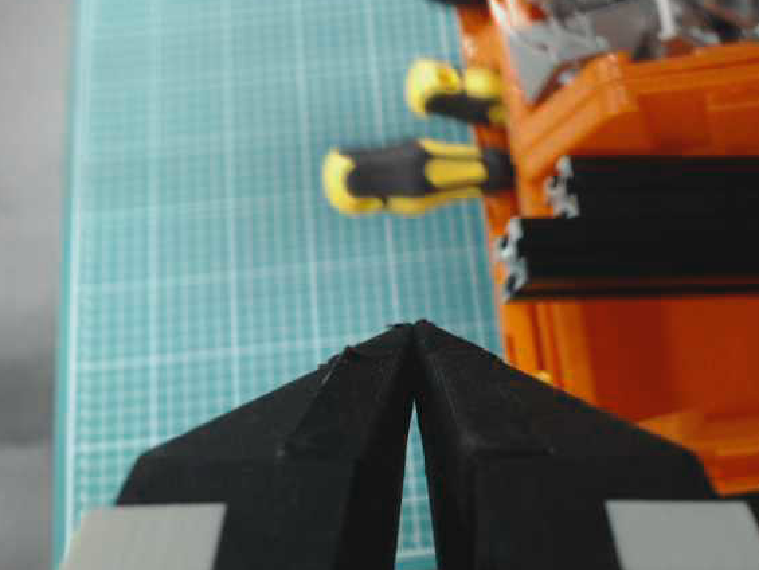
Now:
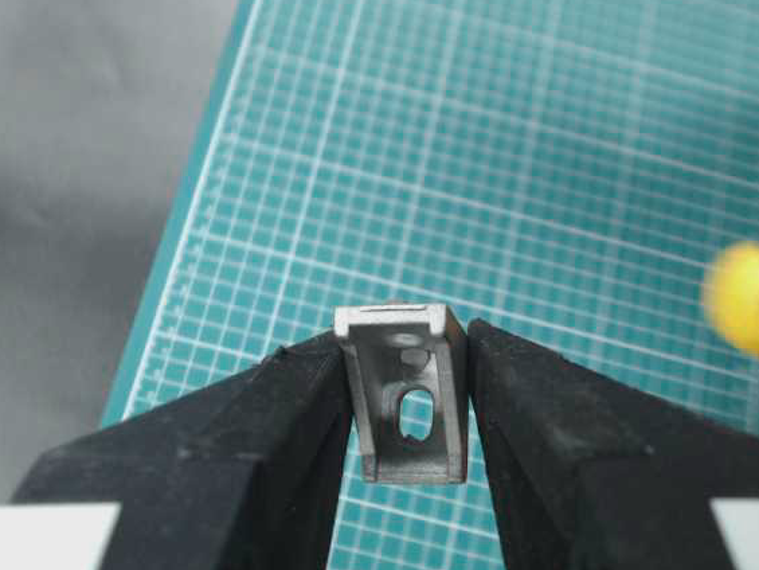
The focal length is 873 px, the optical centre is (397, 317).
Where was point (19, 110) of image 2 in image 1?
out of view
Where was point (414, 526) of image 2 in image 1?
hidden
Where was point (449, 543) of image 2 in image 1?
hidden
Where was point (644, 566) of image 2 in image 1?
on the gripper
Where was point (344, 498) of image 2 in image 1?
hidden
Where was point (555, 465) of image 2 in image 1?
on the gripper
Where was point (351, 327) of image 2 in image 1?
moved
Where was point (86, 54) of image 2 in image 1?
out of view
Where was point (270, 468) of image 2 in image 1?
on the gripper
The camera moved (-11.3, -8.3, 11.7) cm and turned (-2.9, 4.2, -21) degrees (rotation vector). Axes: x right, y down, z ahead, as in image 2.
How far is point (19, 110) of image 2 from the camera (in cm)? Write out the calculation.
Match in image 1: out of view, so can't triangulate
Estimated depth ≈ 41.9 cm
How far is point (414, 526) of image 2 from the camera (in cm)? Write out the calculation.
Match in image 1: hidden, so can't triangulate
Estimated depth ≈ 37.9 cm
